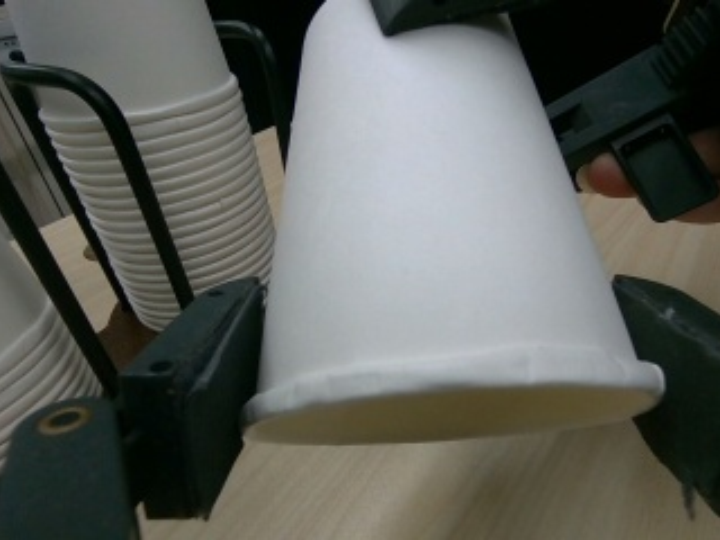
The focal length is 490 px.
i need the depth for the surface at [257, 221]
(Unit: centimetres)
~22.1 cm

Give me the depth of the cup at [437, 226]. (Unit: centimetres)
~6.6 cm

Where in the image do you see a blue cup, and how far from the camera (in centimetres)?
Not in frame

